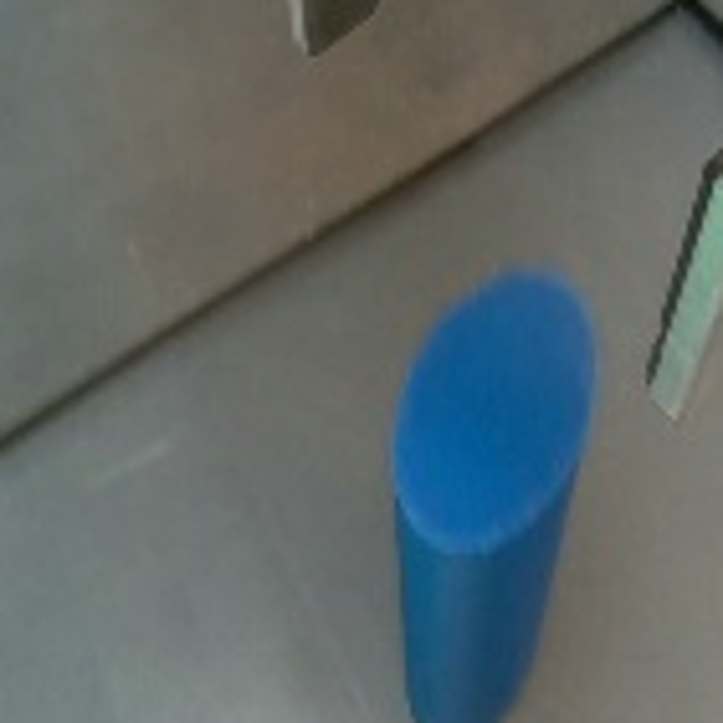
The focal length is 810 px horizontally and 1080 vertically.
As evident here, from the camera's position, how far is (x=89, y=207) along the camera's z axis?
0.28m

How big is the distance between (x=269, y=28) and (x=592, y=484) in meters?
0.16

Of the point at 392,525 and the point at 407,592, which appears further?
the point at 392,525

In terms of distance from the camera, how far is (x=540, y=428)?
154 millimetres

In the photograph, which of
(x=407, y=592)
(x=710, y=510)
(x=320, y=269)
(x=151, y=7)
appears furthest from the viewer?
(x=320, y=269)

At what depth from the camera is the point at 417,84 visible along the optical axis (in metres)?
0.31

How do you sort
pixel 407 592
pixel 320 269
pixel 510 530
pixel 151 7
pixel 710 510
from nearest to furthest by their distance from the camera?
pixel 510 530 < pixel 407 592 < pixel 710 510 < pixel 151 7 < pixel 320 269

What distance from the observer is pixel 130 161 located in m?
0.28

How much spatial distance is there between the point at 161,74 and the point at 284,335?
0.08 meters

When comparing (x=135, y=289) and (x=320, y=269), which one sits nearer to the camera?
(x=135, y=289)

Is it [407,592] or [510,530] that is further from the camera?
[407,592]

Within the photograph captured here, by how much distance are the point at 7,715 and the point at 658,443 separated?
0.21m

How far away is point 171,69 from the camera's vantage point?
0.28 m

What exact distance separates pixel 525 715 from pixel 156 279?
0.16 meters

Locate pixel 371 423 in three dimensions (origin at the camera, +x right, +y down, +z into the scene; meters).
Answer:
(0.004, 0.015, 0.274)

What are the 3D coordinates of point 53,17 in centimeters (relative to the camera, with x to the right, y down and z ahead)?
(-9.8, -8.3, 26.4)

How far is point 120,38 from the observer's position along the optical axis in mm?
271

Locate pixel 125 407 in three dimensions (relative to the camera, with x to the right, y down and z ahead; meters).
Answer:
(-0.080, 0.012, 0.284)

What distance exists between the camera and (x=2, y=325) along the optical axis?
271 millimetres

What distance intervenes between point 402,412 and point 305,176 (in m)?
0.15

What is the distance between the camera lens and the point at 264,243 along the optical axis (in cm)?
29.7

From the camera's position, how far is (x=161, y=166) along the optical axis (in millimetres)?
281

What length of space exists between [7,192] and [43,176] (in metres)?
0.01
